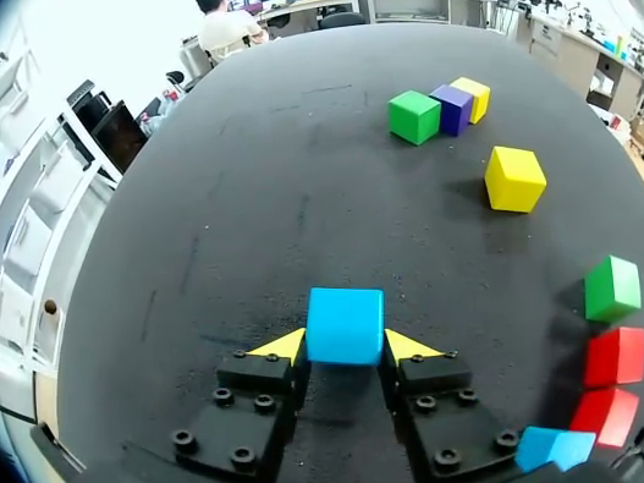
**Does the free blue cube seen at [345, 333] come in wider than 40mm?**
nope

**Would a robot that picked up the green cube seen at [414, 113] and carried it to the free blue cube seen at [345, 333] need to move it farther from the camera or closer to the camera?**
closer

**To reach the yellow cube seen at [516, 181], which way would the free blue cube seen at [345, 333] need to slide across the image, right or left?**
right

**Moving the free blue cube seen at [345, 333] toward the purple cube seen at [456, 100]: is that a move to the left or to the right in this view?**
right

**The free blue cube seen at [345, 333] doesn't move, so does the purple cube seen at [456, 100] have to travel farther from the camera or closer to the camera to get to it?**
closer

